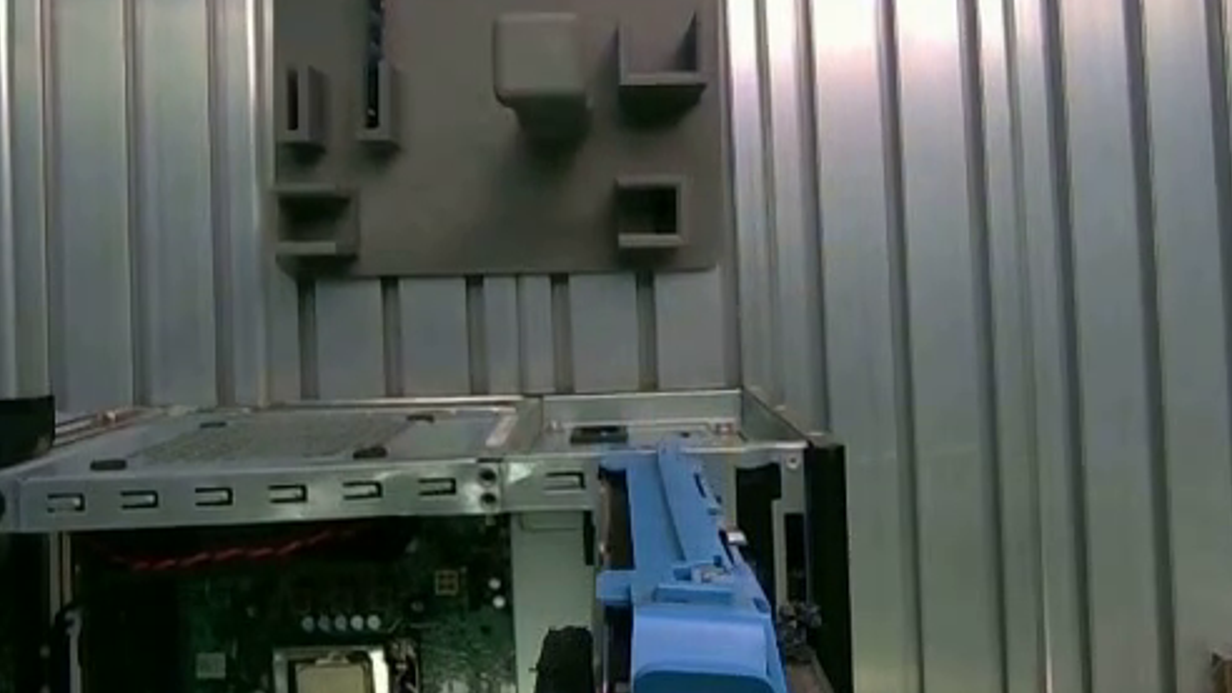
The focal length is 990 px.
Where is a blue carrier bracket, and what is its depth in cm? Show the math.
Position in the image: (702, 651)
Opposite edges: (628, 654), (775, 638)
Size in pixels = sqrt((775 - 628)^2 + (654 - 638)^2) = 148 px
Actual size ≈ 1.9 cm
Distance from the camera = focal length * actual size / size in pixels = 990 * 1.9 / 148 = 12.7 cm
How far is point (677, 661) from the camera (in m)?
0.119
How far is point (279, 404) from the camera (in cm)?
43.8
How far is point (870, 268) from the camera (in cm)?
46.5
